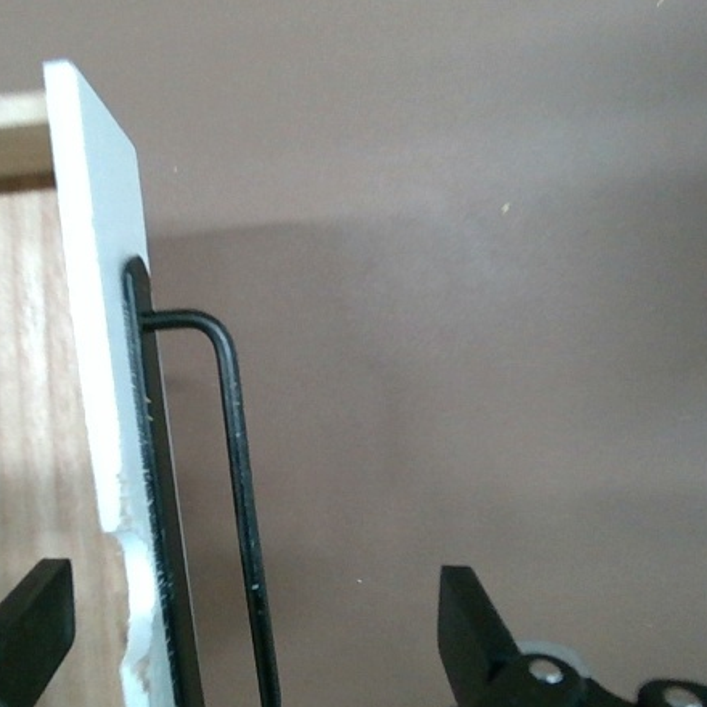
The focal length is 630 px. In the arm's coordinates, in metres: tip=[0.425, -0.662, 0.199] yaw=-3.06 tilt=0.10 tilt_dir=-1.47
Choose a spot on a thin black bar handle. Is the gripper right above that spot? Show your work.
Thin black bar handle: pixel (267, 691)
Going straight down, the gripper lands at: (258, 590)
Gap right in the image: about 0.002 m
Gap up in the image: about -0.029 m
Image right, in the arm's axes = (cos(yaw), sin(yaw)) = (cos(-3.06), sin(-3.06)) = (-0.997, -0.082)
Image up, in the arm's axes = (-sin(yaw), cos(yaw)) = (0.082, -0.997)
Move = gap right * image right + gap up * image up = 0.002 * (-0.997, -0.082) + (-0.029) * (0.082, -0.997) = (-0.004, 0.029) m
Goal = tip + move = (0.425, -0.662) + (-0.004, 0.029) = (0.421, -0.633) m
Distance to move = sqrt((-0.004)^2 + 0.029^2) = 0.029 m
Lined up (within 0.02 m)? 0.029 >= 0.02, so no
